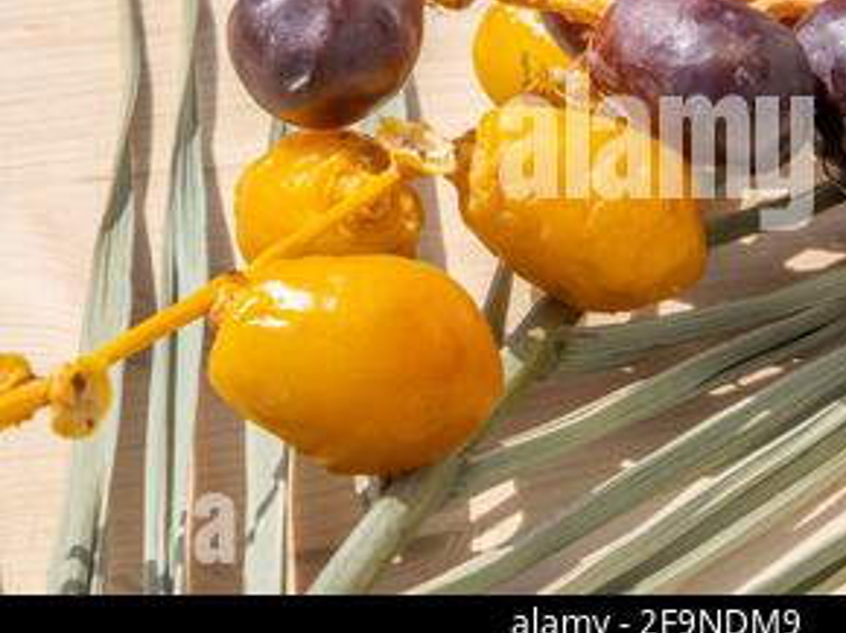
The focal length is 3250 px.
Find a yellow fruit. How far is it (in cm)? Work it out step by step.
Pixel: (357, 360)
Endpoints: (217, 336), (500, 386)
Size in pixels = √((500 - 217)² + (386 - 336)²) = 287 px
True size ≈ 3.6 cm
Distance from the camera = focal length × true size / size in pixels = 3250 × 3.6 / 287 = 40.8 cm
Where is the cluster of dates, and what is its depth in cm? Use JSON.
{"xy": [657, 33], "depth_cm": 42.6}
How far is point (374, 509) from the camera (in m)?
0.416
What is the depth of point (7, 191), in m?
0.481
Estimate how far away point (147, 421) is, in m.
0.441
